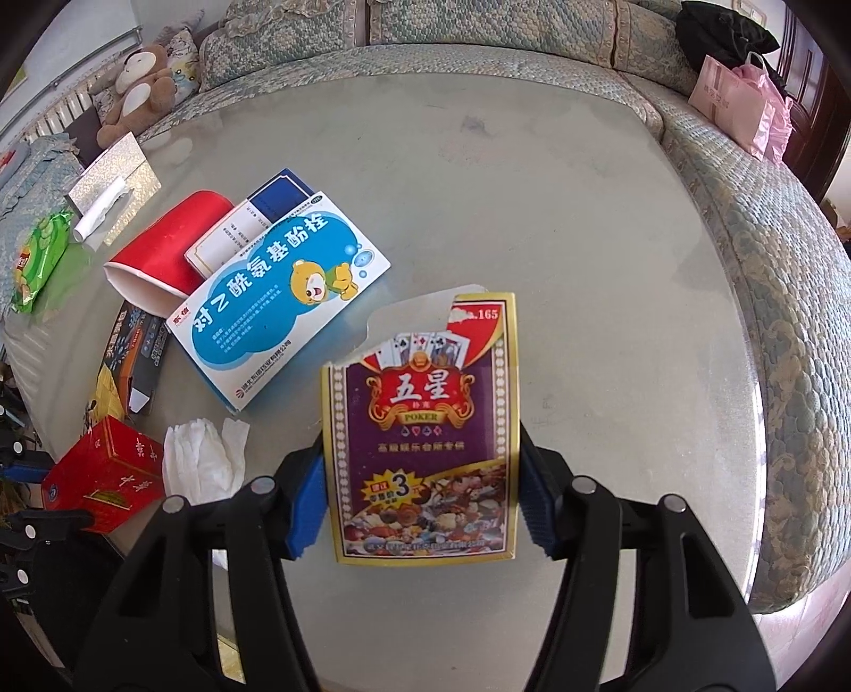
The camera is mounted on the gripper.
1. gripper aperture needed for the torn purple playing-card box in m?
Approx. 0.057 metres.
